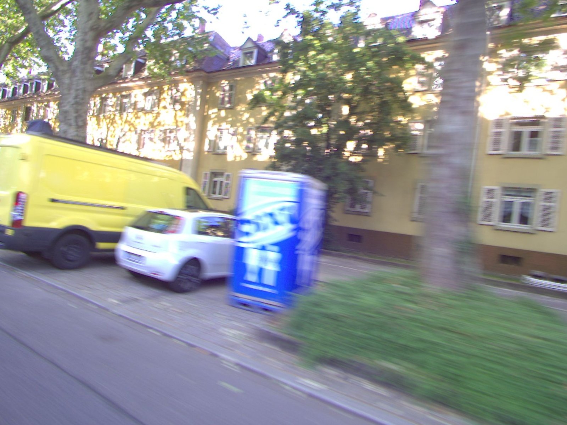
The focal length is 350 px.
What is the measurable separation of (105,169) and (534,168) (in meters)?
15.3

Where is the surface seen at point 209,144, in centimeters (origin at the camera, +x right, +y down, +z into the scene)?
(-498, -446, 2413)

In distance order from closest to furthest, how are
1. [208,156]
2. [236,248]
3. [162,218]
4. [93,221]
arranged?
[236,248] < [162,218] < [93,221] < [208,156]

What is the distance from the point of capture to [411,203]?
16.4 meters

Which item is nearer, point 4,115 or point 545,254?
point 545,254

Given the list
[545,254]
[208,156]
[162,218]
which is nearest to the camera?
[162,218]

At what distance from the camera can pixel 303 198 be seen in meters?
5.61

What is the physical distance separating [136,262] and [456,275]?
17.2 feet

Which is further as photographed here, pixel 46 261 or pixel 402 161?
pixel 402 161

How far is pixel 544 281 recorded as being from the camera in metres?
10.8

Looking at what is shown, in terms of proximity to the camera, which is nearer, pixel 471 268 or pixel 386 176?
pixel 471 268

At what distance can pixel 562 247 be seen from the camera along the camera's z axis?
1316cm

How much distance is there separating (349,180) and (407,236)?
418 centimetres

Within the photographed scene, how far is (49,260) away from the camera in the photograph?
789cm

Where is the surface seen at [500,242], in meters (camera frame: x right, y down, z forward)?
(9.10, 1.19, 14.27)

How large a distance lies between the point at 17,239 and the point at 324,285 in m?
6.18

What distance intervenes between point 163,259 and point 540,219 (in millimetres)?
14408

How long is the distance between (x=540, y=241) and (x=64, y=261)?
1596 centimetres

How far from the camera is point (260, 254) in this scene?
5.73 m

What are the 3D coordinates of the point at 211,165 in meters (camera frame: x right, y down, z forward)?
(-4.83, -3.05, 23.95)

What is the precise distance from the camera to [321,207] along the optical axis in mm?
6462

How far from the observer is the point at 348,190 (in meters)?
14.9

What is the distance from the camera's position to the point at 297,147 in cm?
1616
